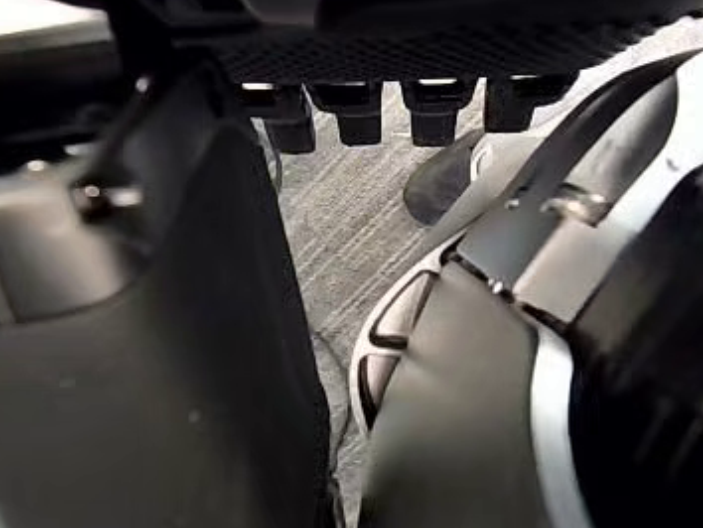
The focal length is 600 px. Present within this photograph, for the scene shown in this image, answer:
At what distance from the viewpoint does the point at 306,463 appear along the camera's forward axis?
0.236ft

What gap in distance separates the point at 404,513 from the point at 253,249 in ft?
0.121

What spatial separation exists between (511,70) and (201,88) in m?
0.044

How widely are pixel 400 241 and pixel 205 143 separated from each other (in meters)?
0.583

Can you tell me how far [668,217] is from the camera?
0.336ft

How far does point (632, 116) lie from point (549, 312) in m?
0.048

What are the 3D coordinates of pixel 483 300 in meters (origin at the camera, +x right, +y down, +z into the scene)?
(0.022, 0.006, 0.099)

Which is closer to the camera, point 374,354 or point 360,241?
point 374,354

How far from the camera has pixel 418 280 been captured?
5.50 inches

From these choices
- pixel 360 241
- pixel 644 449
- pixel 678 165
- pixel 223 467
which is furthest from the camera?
pixel 360 241

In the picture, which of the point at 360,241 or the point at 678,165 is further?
the point at 360,241

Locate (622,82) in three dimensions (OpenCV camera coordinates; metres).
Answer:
(0.060, -0.040, 0.129)

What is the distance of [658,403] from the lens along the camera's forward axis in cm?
8.5

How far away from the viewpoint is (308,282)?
2.181ft

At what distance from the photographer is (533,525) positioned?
0.177 feet

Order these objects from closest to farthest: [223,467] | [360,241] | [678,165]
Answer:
[223,467] < [678,165] < [360,241]

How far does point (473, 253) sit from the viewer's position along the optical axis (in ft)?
0.387

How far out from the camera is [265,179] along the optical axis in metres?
0.074

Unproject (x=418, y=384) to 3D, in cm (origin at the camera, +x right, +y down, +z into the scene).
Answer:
(1.0, 1.8, 9.2)

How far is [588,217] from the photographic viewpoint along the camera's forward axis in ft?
0.359

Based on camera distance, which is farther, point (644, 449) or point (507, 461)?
point (644, 449)

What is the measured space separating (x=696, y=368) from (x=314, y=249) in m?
0.579
